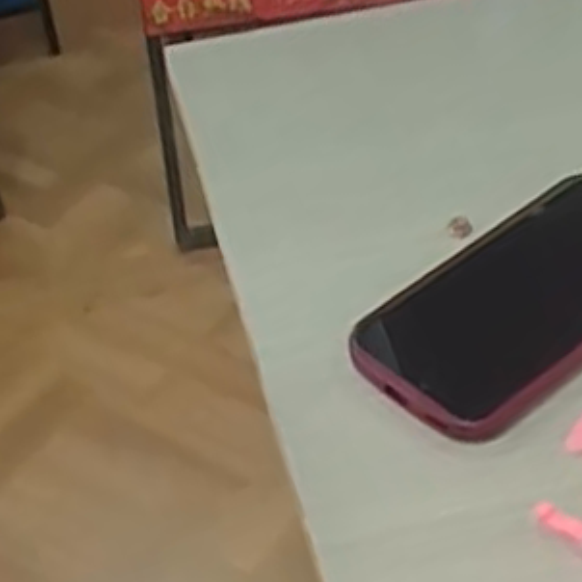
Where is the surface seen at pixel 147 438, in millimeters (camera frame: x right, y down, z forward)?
(-182, 187, 1406)

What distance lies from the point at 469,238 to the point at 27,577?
3.067ft

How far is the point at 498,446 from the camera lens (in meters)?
0.454

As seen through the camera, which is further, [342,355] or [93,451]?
[93,451]

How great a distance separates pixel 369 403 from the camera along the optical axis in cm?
46.8

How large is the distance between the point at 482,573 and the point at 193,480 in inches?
38.07

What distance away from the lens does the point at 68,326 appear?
1.552 meters

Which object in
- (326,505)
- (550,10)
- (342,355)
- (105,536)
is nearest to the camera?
(326,505)

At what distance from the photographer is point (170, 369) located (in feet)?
4.817

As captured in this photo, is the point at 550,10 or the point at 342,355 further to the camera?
the point at 550,10

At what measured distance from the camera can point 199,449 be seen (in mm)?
1373

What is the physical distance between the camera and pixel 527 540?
1.370ft

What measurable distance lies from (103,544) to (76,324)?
0.347 meters

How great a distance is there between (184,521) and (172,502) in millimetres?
34

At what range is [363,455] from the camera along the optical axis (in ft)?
1.470

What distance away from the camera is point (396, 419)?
1.512ft

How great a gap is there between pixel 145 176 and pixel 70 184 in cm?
13.2

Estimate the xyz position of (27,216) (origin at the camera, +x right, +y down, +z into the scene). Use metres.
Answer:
(-0.401, -0.113, 1.711)

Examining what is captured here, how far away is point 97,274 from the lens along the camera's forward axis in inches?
63.56

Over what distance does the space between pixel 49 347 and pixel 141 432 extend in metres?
0.217

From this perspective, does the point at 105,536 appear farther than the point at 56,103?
No

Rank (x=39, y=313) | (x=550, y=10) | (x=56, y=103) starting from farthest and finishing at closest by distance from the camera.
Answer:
(x=56, y=103) > (x=39, y=313) > (x=550, y=10)

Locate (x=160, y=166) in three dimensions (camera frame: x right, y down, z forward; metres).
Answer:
(-0.198, -0.188, 1.720)
